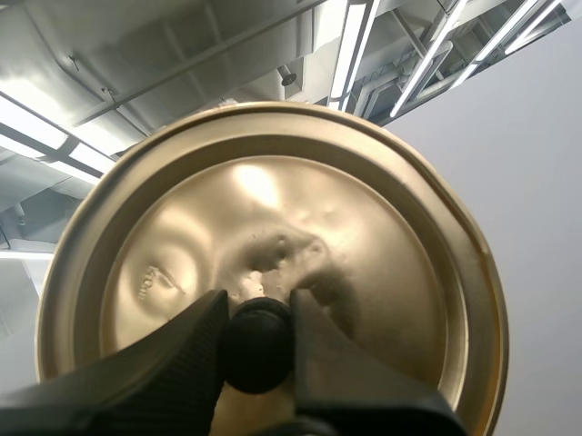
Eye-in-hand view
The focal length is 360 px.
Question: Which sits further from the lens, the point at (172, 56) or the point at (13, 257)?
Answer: point at (13, 257)

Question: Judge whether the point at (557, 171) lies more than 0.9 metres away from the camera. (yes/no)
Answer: No

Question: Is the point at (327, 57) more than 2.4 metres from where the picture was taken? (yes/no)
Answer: No

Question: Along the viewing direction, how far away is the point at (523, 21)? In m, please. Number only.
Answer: 2.06

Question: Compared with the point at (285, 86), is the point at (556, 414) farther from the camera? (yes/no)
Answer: No

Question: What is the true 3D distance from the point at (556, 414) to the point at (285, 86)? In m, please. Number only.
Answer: 1.53

